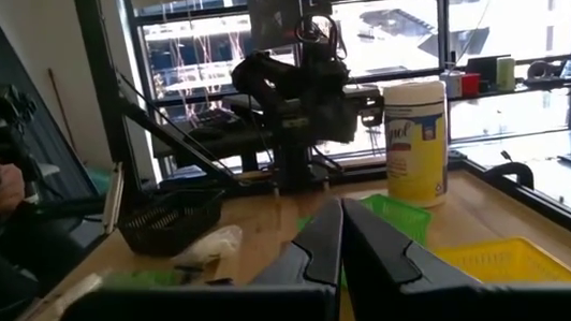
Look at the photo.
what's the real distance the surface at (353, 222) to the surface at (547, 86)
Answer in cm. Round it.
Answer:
283 centimetres.
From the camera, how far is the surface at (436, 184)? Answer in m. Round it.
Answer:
0.59 metres.
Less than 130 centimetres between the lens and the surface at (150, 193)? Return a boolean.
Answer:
True
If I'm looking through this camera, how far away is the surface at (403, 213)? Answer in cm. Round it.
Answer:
49 centimetres.
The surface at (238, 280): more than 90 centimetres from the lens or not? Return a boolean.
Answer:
False
